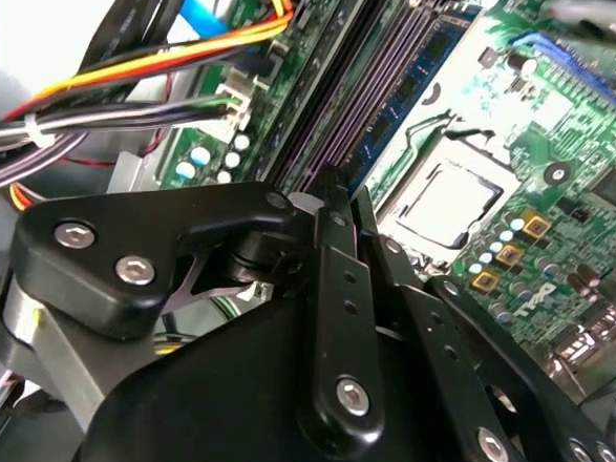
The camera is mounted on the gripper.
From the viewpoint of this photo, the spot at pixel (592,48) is 122 mm away.
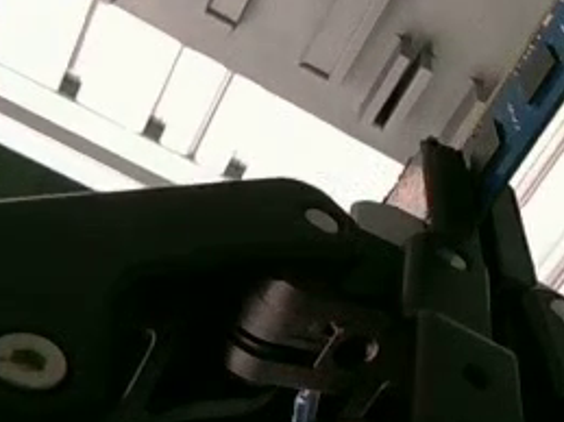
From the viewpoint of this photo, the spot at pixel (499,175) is 149 mm away.
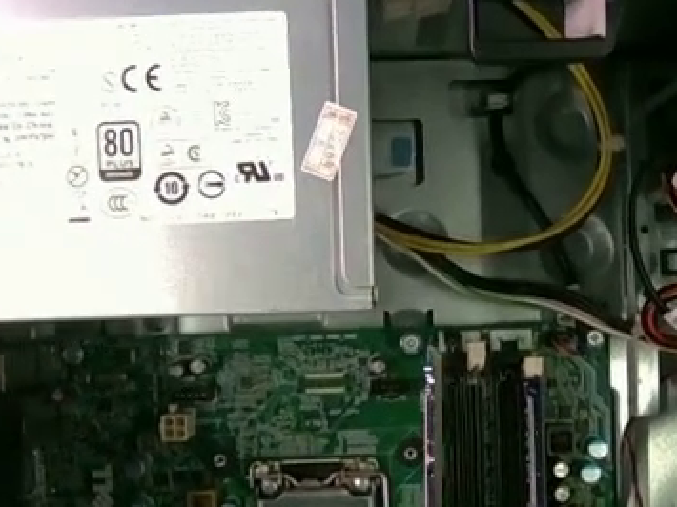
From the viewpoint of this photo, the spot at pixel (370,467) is 289 mm away.
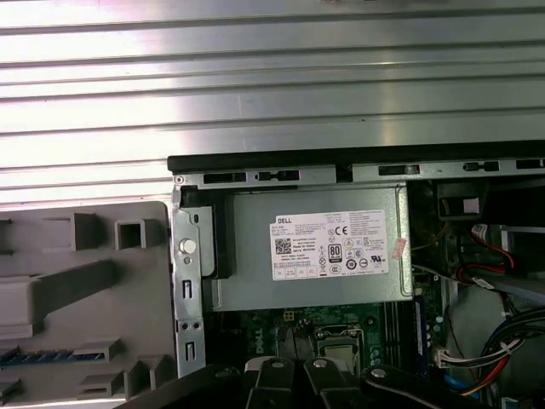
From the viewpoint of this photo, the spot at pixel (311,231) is 223 mm away.
